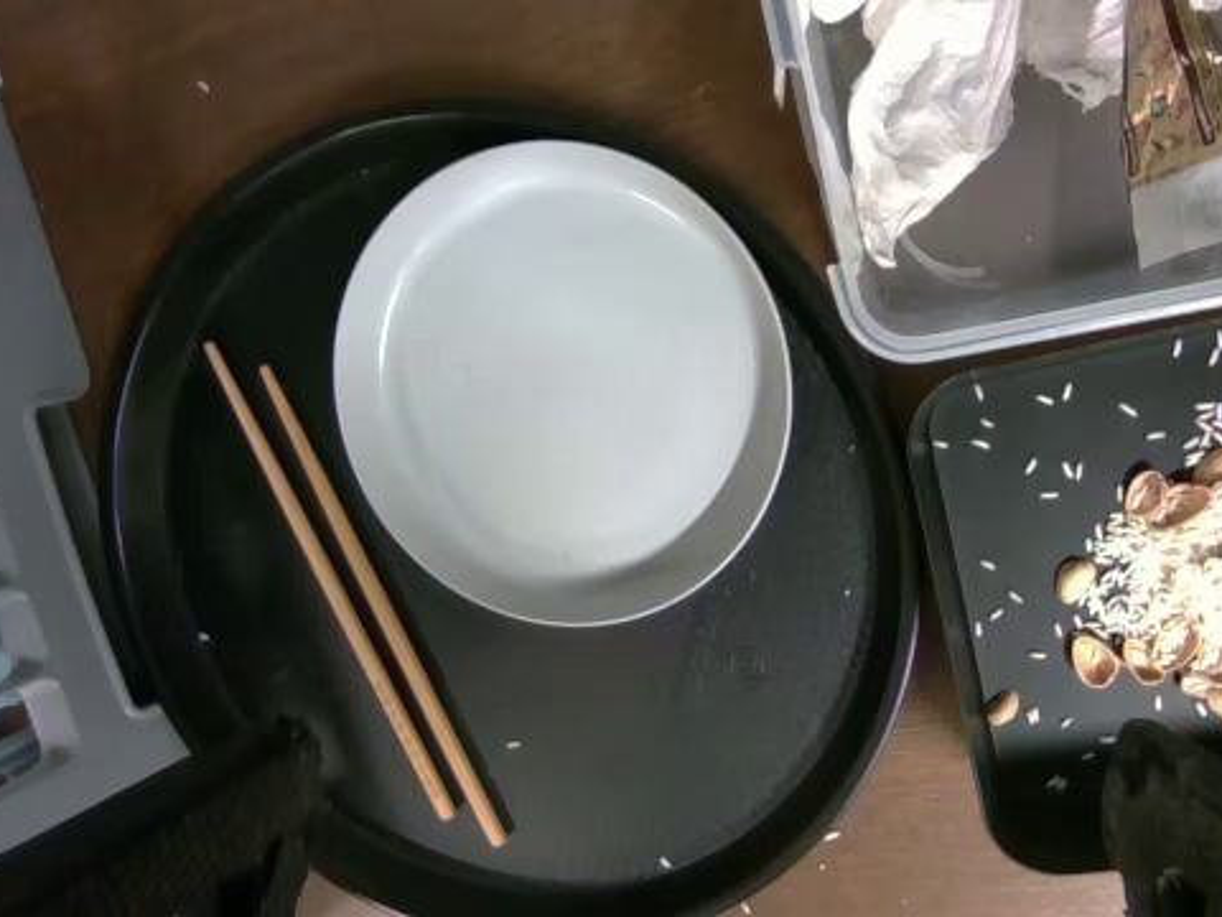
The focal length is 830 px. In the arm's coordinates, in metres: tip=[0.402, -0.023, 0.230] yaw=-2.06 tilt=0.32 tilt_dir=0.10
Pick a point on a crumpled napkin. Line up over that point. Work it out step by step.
Crumpled napkin: at (933, 103)
Spot straight below the gripper: (822, 452)
Gap right in the image ≈ 0.036 m
Gap up in the image ≈ 0.122 m
Image right, in the arm's axes = (cos(yaw), sin(yaw)) = (cos(-2.06), sin(-2.06)) = (-0.470, -0.883)
Image up, in the arm's axes = (-sin(yaw), cos(yaw)) = (0.883, -0.470)
Move = gap right × image right + gap up × image up = 0.036 × (-0.470, -0.883) + 0.122 × (0.883, -0.470) = (0.091, -0.089) m
New position = tip + move = (0.402, -0.023) + (0.091, -0.089) = (0.493, -0.112) m
Length of the move = √(0.091² + (-0.089)²) = 0.127 m
Lined up to begin with (within 0.02 m)? 0.127 ≥ 0.02, so no
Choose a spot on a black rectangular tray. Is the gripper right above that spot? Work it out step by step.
Black rectangular tray: at (981, 510)
Spot straight below the gripper: (822, 452)
Gap right in the image ≈ 0.061 m
Gap up in the image ≈ -0.021 m
Image right, in the arm's axes = (cos(yaw), sin(yaw)) = (cos(-2.06), sin(-2.06)) = (-0.470, -0.883)
Image up, in the arm's axes = (-sin(yaw), cos(yaw)) = (0.883, -0.470)
Move = gap right × image right + gap up × image up = 0.061 × (-0.470, -0.883) + (-0.021) × (0.883, -0.470) = (-0.047, -0.044) m
New position = tip + move = (0.402, -0.023) + (-0.047, -0.044) = (0.355, -0.067) m
Length of the move = √((-0.047)² + (-0.044)²) = 0.064 m
Lined up (within 0.02 m)? 0.064 ≥ 0.02, so no
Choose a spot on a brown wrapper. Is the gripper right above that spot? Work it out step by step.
Brown wrapper: at (1187, 115)
Spot straight below the gripper: (822, 452)
Gap right in the image ≈ 0.098 m
Gap up in the image ≈ 0.105 m
Image right, in the arm's axes = (cos(yaw), sin(yaw)) = (cos(-2.06), sin(-2.06)) = (-0.470, -0.883)
Image up, in the arm's axes = (-sin(yaw), cos(yaw)) = (0.883, -0.470)
Move = gap right × image right + gap up × image up = 0.098 × (-0.470, -0.883) + 0.105 × (0.883, -0.470) = (0.047, -0.136) m
New position = tip + move = (0.402, -0.023) + (0.047, -0.136) = (0.449, -0.159) m
Length of the move = √(0.047² + (-0.136)²) = 0.144 m
Lined up (within 0.02 m)? 0.144 ≥ 0.02, so no
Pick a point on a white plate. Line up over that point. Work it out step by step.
White plate: at (566, 383)
Spot straight below the gripper: (822, 452)
Gap right in the image ≈ -0.103 m
Gap up in the image ≈ 0.026 m
Image right, in the arm's axes = (cos(yaw), sin(yaw)) = (cos(-2.06), sin(-2.06)) = (-0.470, -0.883)
Image up, in the arm's axes = (-sin(yaw), cos(yaw)) = (0.883, -0.470)
Move = gap right × image right + gap up × image up = -0.103 × (-0.470, -0.883) + 0.026 × (0.883, -0.470) = (0.071, 0.079) m
New position = tip + move = (0.402, -0.023) + (0.071, 0.079) = (0.473, 0.056) m
Length of the move = √(0.071² + 0.079²) = 0.106 m
Lined up to begin with (within 0.02 m)? 0.106 ≥ 0.02, so no
